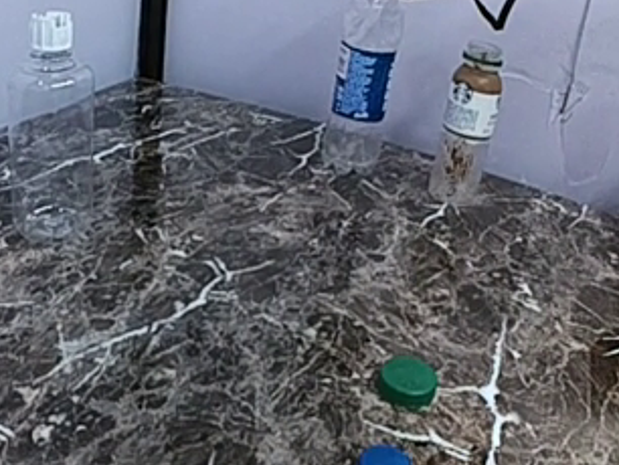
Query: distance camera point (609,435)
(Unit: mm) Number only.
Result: 434
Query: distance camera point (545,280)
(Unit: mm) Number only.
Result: 611
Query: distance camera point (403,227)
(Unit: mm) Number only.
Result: 660
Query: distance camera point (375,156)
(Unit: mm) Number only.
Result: 764
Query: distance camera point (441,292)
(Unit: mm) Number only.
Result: 564
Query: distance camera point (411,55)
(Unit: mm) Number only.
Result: 893
